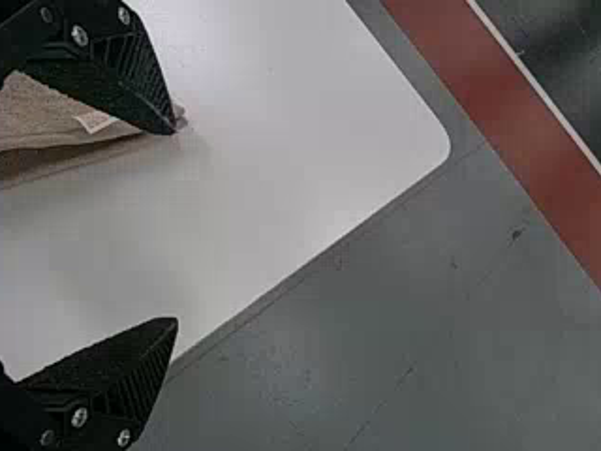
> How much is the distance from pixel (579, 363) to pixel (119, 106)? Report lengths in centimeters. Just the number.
197.1
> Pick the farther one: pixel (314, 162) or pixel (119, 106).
pixel (314, 162)
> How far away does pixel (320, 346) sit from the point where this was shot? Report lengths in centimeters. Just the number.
115.2
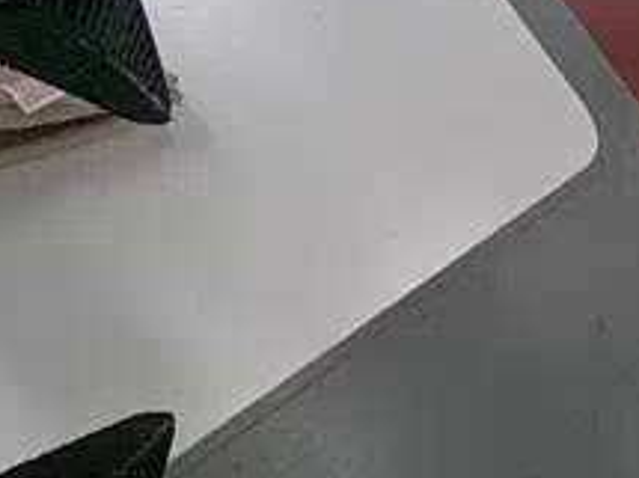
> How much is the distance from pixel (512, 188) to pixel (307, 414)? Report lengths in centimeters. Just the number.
82.4
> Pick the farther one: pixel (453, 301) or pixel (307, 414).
pixel (453, 301)
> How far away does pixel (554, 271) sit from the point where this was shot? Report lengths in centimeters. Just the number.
146.9
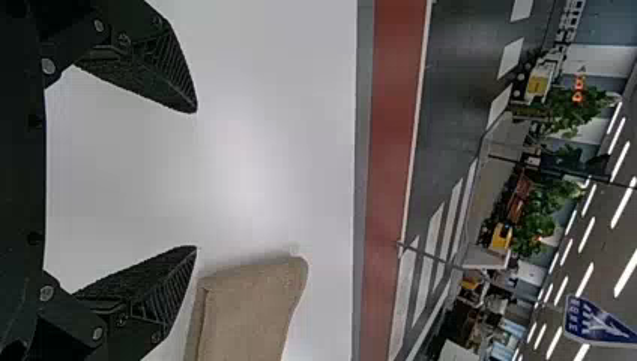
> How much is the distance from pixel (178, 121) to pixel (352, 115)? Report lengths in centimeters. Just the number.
29.2
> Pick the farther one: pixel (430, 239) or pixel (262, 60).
pixel (430, 239)
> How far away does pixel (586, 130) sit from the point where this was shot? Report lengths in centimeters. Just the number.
1002.5
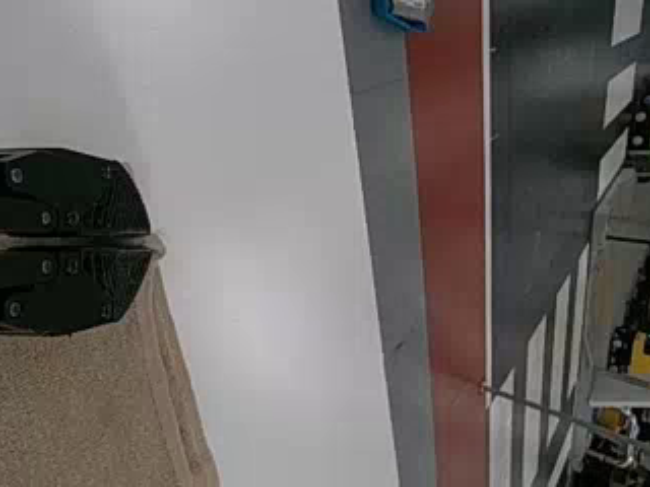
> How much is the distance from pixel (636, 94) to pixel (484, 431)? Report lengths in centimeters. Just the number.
629.5
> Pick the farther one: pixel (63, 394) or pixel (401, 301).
pixel (401, 301)
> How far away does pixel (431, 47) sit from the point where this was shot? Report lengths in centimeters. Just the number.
208.3
